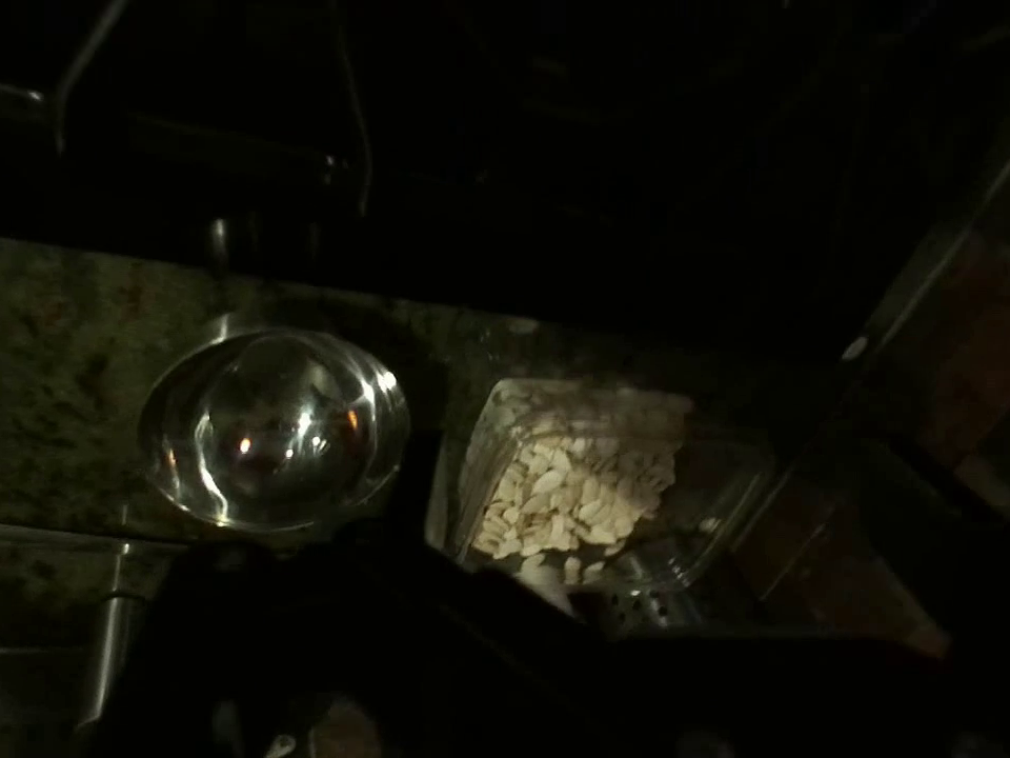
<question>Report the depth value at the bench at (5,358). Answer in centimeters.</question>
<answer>35.0</answer>
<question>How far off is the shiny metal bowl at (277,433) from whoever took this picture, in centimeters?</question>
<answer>40.4</answer>
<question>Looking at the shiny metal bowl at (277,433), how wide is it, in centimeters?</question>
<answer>12.8</answer>
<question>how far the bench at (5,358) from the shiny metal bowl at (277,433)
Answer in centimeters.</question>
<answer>12.6</answer>
